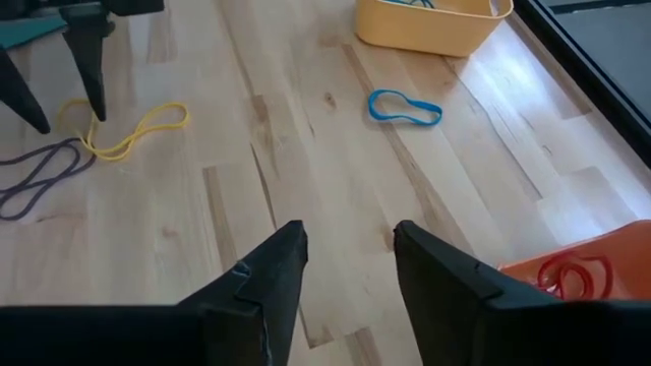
Say the yellow basket seen at (449, 29) is blown leftward. Does it drift toward the middle or the edge of the image?
The middle
Which side of the image, right or left, is farther from the orange basket seen at (623, 245)?
Left
